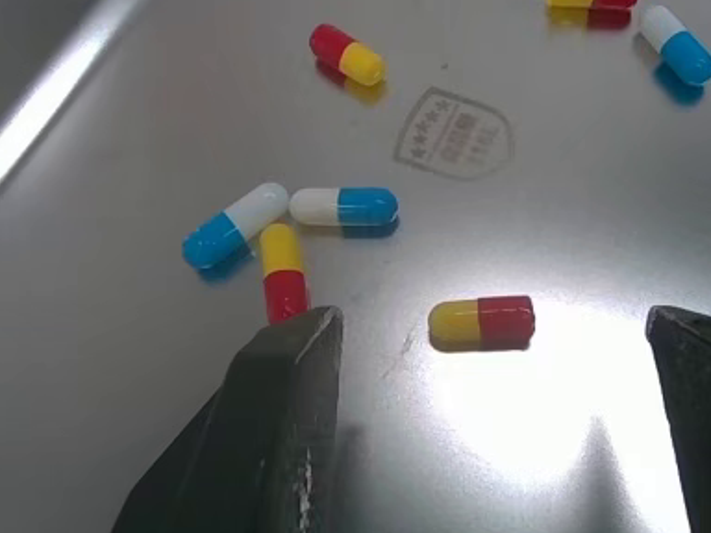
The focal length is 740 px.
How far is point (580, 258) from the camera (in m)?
0.14
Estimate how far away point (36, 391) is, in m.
0.13
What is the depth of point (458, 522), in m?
0.12
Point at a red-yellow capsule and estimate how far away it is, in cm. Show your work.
Position in the image: (482, 321)
Edges: (428, 326), (533, 322)
Apparent size = √((533 − 428)² + (326 − 322)²) = 105 px
Real size ≈ 1.8 cm
Distance from the camera = focal length × real size ÷ apparent size = 740 × 1.8 ÷ 105 = 12.7 cm
